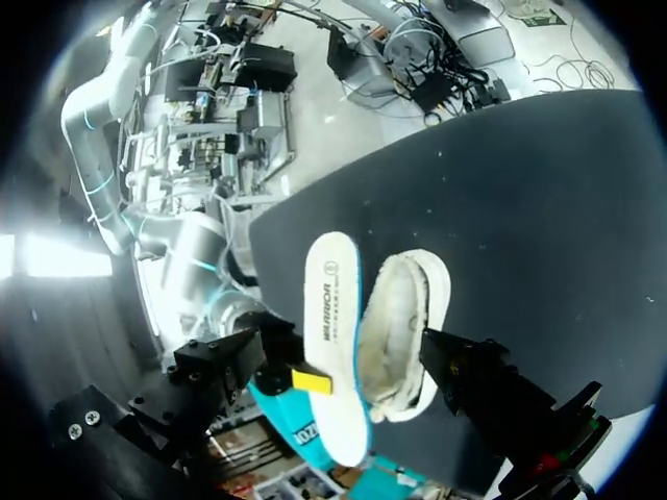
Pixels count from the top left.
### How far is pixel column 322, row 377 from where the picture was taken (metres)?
That's 0.182 metres.

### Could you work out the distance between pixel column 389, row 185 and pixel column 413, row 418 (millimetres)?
Best guess: 384 millimetres.

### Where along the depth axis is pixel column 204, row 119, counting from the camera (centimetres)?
Roughly 152.4 centimetres.

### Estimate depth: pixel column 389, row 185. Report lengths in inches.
The depth is 10.6 inches.

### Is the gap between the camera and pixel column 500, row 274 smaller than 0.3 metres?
Yes.

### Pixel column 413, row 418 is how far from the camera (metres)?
0.297 metres from the camera.

